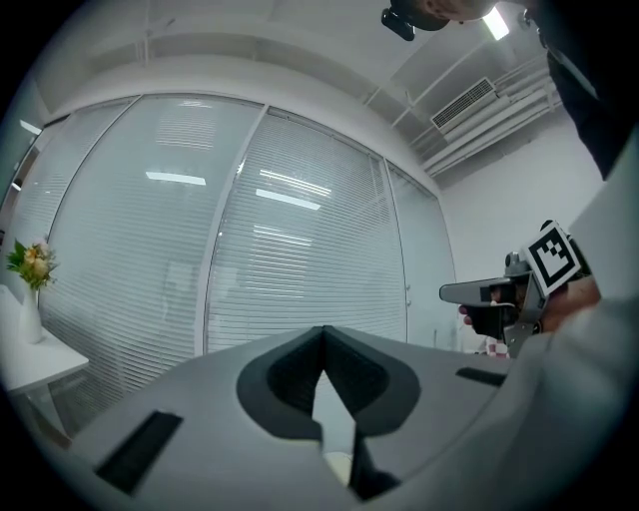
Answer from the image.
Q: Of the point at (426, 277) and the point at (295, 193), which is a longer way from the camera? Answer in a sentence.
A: Out of the point at (426, 277) and the point at (295, 193), the one further from the camera is the point at (426, 277).
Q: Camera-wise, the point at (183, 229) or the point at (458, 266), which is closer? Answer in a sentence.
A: Comparing the point at (183, 229) and the point at (458, 266), the smaller distance from the camera belongs to the point at (183, 229).
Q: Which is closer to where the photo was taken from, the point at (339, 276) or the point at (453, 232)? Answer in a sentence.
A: Of the two, the point at (339, 276) and the point at (453, 232), the one nearest the camera is the point at (339, 276).
